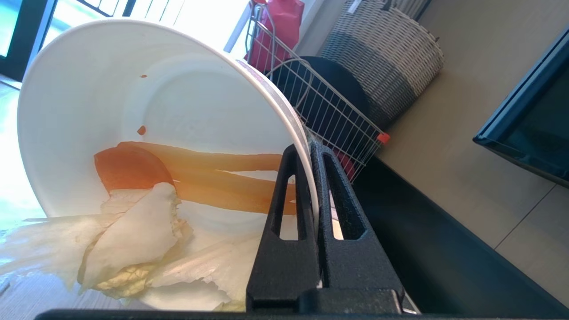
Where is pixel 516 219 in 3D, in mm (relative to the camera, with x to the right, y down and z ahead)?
(506, 129, 619)

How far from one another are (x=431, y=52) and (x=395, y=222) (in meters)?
0.54

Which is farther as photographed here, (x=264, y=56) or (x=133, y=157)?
(x=264, y=56)

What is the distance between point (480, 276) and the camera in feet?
2.14

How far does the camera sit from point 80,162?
0.431 feet

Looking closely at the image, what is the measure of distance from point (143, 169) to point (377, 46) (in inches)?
35.50

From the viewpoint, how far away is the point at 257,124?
139 mm

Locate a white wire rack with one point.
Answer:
(324, 111)

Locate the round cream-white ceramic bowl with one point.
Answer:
(89, 89)

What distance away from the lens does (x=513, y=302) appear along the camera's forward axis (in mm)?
594

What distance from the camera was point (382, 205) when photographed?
3.161 ft

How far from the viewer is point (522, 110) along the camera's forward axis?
2.005ft

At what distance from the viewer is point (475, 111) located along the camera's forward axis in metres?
0.78

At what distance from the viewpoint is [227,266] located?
0.475 ft

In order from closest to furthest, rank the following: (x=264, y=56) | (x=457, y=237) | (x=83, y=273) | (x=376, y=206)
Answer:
(x=83, y=273) → (x=457, y=237) → (x=264, y=56) → (x=376, y=206)

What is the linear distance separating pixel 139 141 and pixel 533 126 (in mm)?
743

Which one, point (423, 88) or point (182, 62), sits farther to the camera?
point (423, 88)

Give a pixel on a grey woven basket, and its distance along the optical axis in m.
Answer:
[382, 58], 0.883 m

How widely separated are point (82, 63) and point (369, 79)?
883 millimetres

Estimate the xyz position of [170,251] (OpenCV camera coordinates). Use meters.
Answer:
(-0.057, 0.044, 0.138)
